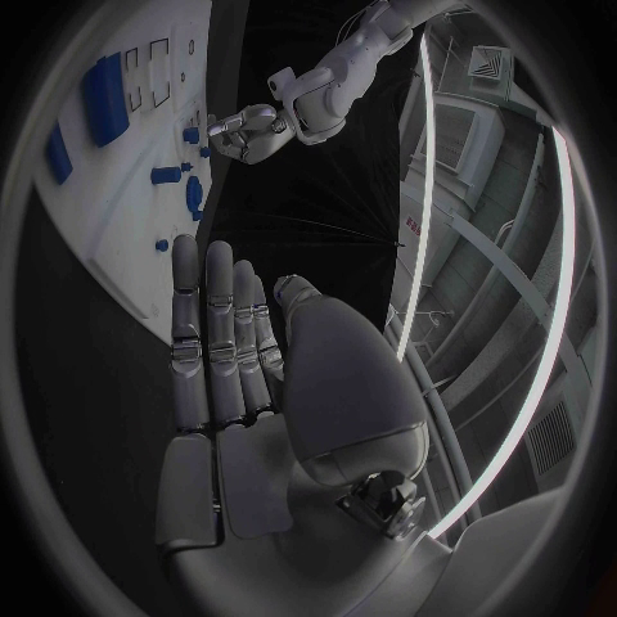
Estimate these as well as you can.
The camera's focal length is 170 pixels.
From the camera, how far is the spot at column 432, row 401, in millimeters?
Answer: 1863
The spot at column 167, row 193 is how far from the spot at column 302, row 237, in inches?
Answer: 28.3
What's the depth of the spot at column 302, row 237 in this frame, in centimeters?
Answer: 85.2
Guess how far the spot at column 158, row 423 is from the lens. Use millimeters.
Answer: 195
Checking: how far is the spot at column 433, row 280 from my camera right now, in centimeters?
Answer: 229.6
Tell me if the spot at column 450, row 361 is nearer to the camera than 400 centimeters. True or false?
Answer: True.
